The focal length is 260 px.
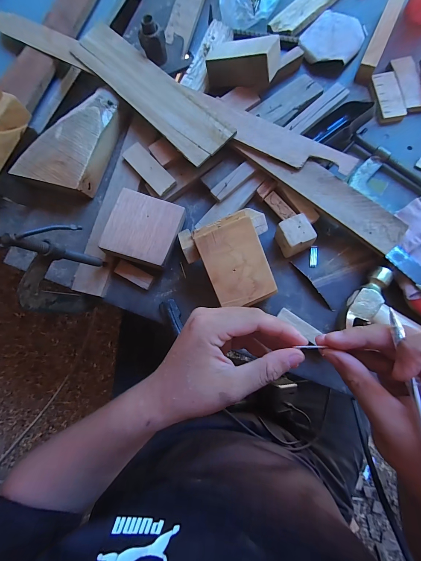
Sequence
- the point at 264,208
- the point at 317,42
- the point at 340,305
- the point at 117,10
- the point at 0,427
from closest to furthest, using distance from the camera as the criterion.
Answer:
the point at 340,305, the point at 264,208, the point at 317,42, the point at 117,10, the point at 0,427

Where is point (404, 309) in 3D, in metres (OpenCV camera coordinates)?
(0.241, 0.036, 0.324)

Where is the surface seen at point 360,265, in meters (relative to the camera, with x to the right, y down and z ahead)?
(0.193, -0.019, 0.336)

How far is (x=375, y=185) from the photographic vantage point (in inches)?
14.29

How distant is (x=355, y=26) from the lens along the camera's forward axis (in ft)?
1.367

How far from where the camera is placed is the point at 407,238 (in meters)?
0.321

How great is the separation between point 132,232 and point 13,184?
1.149ft

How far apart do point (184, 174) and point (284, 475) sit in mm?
422

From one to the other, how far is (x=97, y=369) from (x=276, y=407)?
2.579 feet

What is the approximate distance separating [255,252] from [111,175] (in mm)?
261

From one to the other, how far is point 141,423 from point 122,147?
38.9 centimetres

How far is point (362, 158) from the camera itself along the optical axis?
14.78 inches

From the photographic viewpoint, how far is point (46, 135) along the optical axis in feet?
1.261

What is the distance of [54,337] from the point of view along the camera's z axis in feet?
3.422

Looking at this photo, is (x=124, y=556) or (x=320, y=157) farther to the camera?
(x=320, y=157)

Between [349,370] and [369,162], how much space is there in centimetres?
31.5

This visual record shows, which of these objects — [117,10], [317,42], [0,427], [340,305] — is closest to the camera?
[340,305]

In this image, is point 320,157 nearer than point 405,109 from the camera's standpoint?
Yes

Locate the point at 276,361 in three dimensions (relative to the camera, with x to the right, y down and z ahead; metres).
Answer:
(0.052, 0.063, 0.205)

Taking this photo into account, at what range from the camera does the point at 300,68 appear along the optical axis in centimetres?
42.2

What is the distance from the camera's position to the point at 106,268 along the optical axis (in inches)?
14.61

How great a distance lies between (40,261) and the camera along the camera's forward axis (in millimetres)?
274
